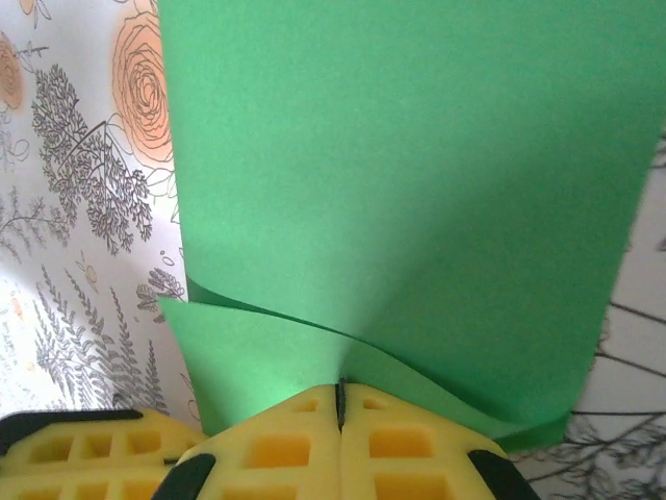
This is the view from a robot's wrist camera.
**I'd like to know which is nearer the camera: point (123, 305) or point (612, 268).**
Point (612, 268).

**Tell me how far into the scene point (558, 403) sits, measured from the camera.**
~2.6 inches.

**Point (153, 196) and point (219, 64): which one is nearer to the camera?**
Point (219, 64).

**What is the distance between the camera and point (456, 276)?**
~2.8 inches.

